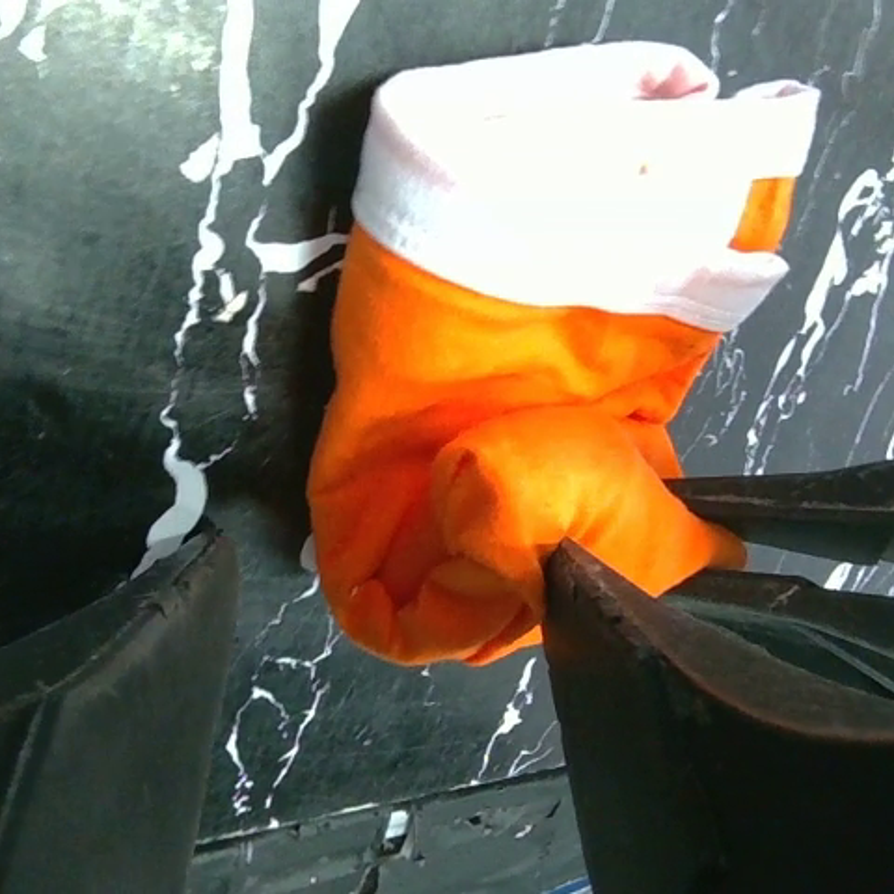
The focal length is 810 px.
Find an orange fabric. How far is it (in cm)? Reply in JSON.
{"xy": [494, 447], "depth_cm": 13.3}
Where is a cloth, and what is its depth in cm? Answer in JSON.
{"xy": [576, 187], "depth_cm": 13.3}
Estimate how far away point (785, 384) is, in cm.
26.5
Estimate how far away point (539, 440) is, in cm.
13.7
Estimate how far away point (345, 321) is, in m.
0.14
